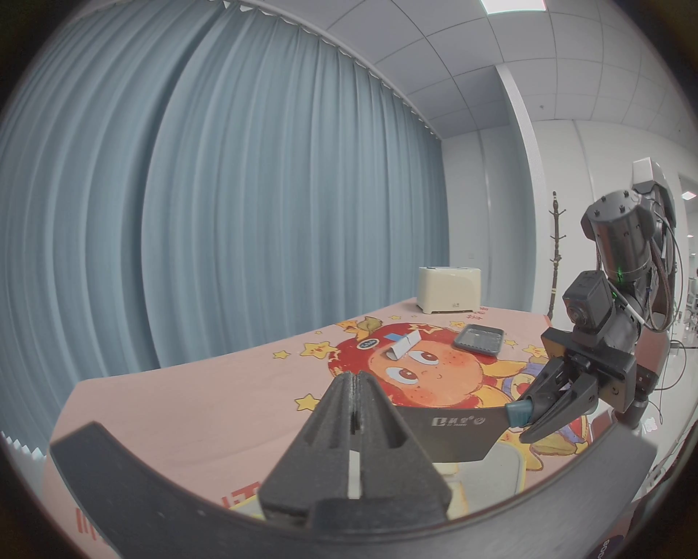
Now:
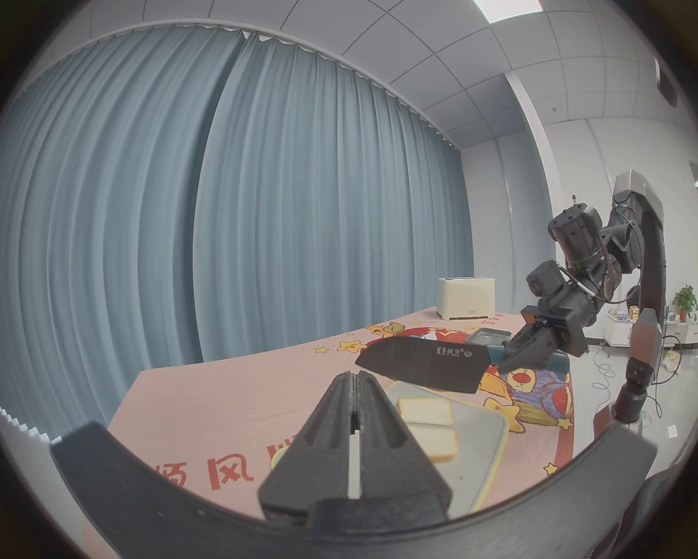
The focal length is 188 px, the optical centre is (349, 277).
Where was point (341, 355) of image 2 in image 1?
[307, 360]
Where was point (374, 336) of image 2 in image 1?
[347, 334]
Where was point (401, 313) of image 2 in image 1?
[377, 304]
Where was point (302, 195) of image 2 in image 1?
[269, 172]
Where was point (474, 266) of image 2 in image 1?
[450, 256]
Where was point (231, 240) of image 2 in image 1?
[185, 222]
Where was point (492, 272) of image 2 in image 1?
[470, 262]
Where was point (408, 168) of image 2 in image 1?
[387, 152]
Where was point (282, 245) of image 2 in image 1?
[244, 228]
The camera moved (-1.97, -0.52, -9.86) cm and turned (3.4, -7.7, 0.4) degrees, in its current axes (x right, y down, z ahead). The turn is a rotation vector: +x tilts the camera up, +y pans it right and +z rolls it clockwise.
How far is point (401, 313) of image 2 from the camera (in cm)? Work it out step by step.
Same point in image 1: (377, 304)
Lens distortion: small
Corrected for the turn = (377, 304) rotated by (-3.4, 7.7, -0.4) degrees = (404, 316)
Shift in x = 404 - 401 = 3 px, too small to triangulate
Depth by eye ~ 148.3 cm
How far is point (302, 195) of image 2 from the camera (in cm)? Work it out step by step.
Same point in image 1: (269, 172)
Lens distortion: too large to triangulate
Depth by eye ~ 98.6 cm
